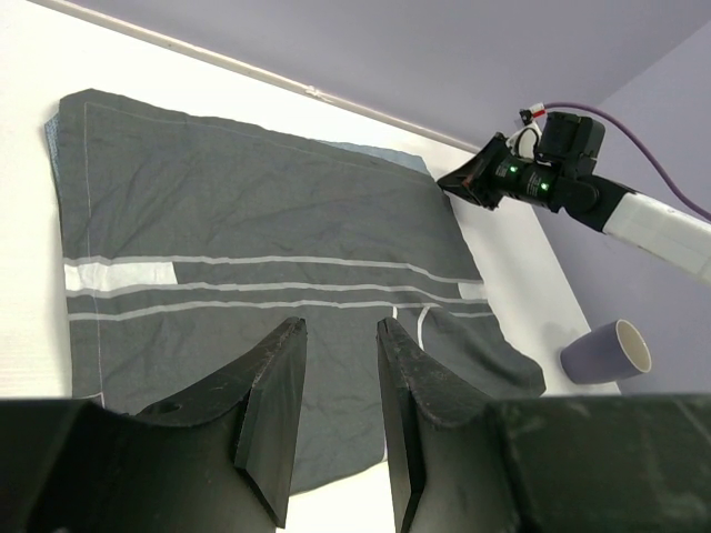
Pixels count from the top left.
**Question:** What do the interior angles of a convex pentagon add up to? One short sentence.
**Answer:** They add up to 540 degrees.

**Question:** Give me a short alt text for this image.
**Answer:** A robot arm's gripper touches the edge of a dark grey cloth spread on a white table, with a cup nearby.

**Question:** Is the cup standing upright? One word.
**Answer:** No

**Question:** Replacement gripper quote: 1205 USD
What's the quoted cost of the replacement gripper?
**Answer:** 1205 USD

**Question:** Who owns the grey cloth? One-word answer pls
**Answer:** Unknown

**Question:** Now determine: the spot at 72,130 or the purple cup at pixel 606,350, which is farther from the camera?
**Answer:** The purple cup at pixel 606,350

